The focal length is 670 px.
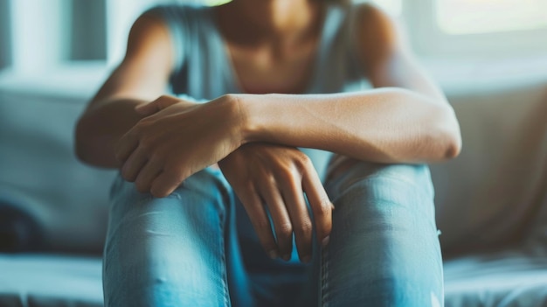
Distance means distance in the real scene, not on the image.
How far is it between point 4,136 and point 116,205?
2.61 ft

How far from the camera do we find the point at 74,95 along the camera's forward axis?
1.52 meters

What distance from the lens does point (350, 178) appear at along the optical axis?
798 mm

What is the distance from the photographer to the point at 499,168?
135 cm

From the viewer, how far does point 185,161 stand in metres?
0.75

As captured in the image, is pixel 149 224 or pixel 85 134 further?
pixel 85 134

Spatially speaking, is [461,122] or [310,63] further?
[461,122]

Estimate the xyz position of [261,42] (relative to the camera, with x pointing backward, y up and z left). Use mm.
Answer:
(-1203, 199, 21)

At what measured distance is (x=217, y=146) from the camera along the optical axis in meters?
0.75

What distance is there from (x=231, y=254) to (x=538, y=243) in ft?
2.23

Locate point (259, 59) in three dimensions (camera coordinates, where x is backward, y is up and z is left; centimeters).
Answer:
(-119, 17, 2)

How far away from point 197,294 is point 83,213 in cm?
81

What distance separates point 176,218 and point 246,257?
0.28 metres

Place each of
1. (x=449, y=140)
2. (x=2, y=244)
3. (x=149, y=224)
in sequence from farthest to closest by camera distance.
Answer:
1. (x=2, y=244)
2. (x=449, y=140)
3. (x=149, y=224)

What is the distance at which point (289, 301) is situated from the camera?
3.12ft

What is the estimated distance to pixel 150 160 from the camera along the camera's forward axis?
29.9 inches

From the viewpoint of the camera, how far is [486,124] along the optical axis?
1.38 meters

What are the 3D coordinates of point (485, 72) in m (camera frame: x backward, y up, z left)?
(-1.46, 0.18, -0.46)

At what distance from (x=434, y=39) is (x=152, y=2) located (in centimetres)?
81

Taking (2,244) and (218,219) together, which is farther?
(2,244)

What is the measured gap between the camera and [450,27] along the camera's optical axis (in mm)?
1857

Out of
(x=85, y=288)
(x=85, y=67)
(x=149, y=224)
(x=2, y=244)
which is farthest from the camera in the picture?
(x=85, y=67)

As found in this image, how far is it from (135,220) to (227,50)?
0.53m
